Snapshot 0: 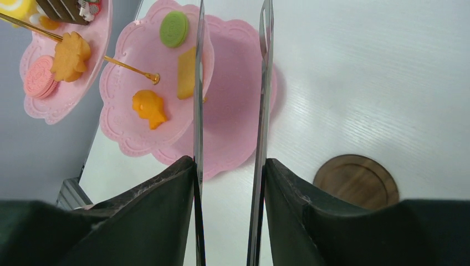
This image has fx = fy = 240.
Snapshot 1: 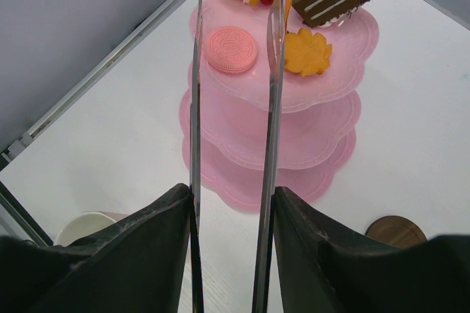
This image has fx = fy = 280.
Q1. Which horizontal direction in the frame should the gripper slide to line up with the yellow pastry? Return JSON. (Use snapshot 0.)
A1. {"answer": "left"}

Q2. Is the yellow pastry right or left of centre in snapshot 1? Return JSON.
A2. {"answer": "right"}

